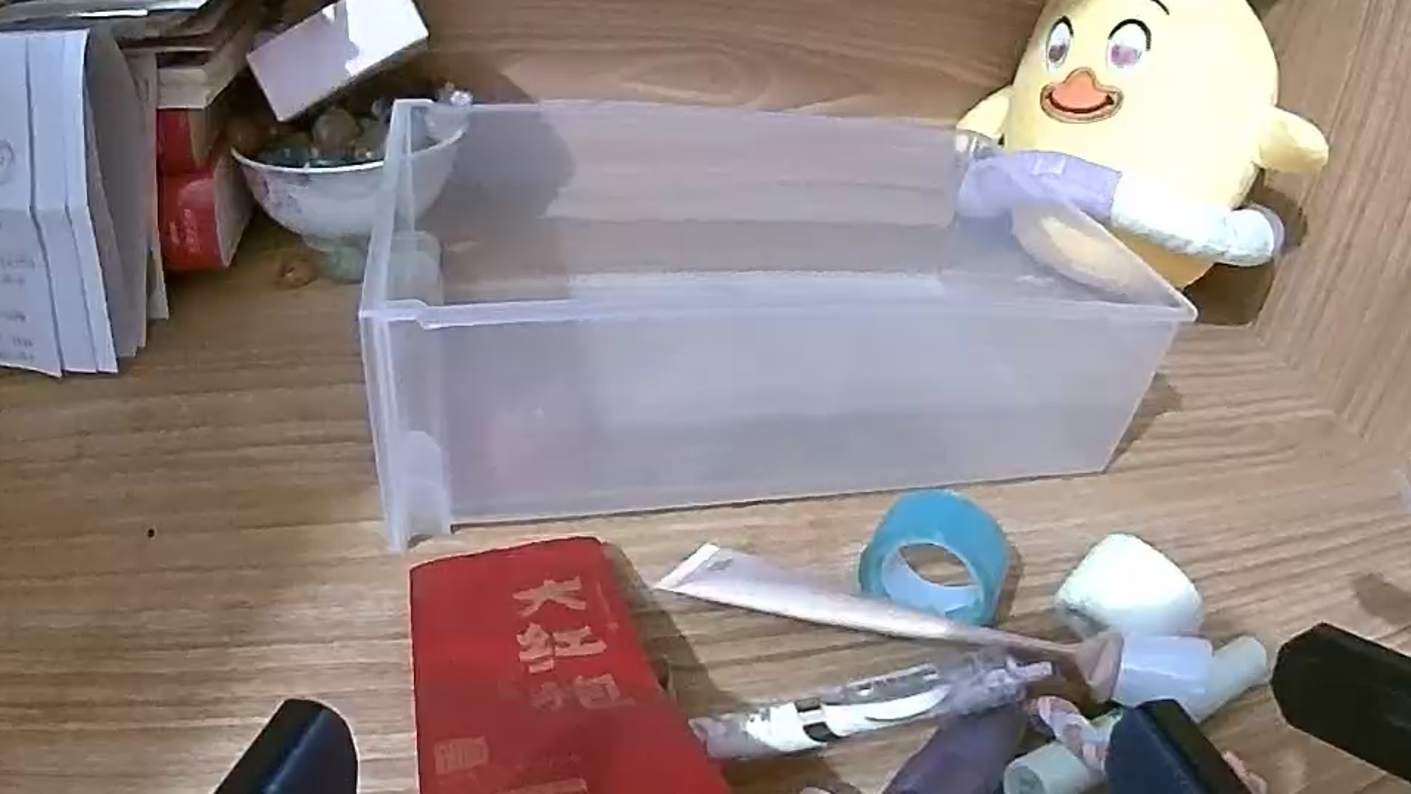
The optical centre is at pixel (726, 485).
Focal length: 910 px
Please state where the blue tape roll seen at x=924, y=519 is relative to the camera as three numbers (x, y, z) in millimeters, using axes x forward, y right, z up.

(237, 51, -18)

